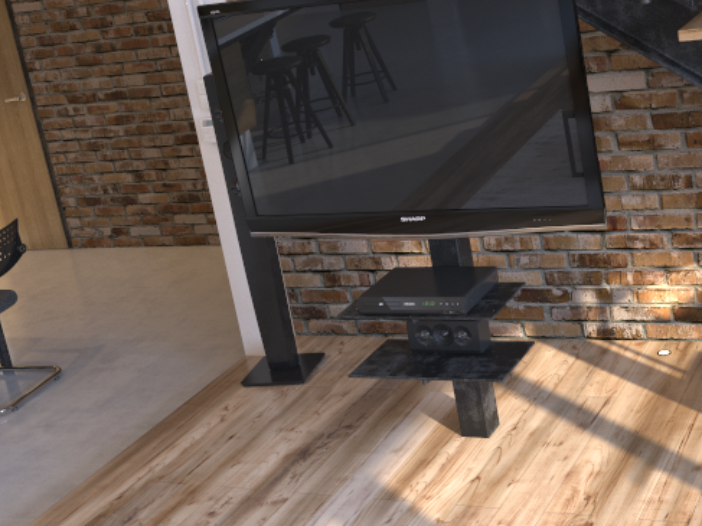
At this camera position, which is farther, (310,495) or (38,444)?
(38,444)

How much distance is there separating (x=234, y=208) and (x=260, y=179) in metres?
0.78

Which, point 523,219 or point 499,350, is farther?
point 499,350

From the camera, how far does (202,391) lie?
209 inches

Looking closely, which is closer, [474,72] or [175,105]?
[474,72]

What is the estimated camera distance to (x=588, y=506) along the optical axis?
365cm

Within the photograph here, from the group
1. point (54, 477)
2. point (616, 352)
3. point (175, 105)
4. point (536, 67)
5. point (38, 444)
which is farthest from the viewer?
point (175, 105)

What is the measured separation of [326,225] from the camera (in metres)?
4.01

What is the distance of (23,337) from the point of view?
672 centimetres

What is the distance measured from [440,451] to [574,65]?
4.57ft

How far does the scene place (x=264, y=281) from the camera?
4899mm

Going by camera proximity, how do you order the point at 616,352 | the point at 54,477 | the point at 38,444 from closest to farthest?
the point at 616,352 → the point at 54,477 → the point at 38,444

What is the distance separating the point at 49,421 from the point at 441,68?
277 centimetres

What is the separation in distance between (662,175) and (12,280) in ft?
15.2

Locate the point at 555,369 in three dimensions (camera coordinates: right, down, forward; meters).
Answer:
(0.74, 0.38, 4.59)

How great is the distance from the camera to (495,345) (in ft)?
13.1

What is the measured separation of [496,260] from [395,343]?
2.77ft

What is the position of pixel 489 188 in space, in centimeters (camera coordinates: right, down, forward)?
(40, -22, 370)

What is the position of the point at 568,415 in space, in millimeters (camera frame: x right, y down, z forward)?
(722, 507, 4221)

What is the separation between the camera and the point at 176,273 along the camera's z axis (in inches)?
289

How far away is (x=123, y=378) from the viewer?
5900 mm

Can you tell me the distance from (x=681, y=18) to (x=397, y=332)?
1.93m

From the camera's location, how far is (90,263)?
787 centimetres
